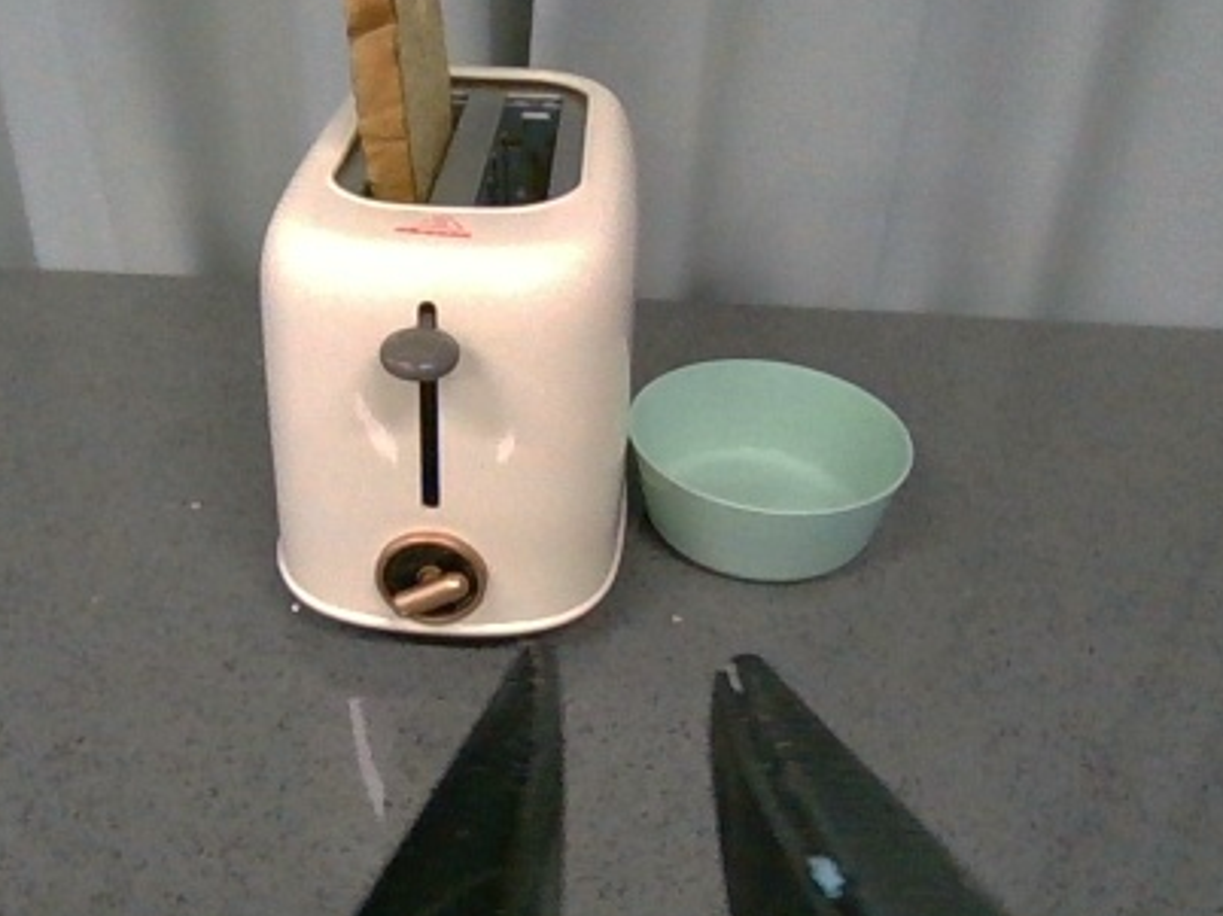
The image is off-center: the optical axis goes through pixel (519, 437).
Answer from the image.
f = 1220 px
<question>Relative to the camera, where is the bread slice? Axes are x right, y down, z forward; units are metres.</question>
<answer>(-0.041, -0.128, 0.431)</answer>
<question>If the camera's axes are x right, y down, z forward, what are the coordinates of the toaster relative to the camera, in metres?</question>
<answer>(-0.022, -0.033, 0.378)</answer>
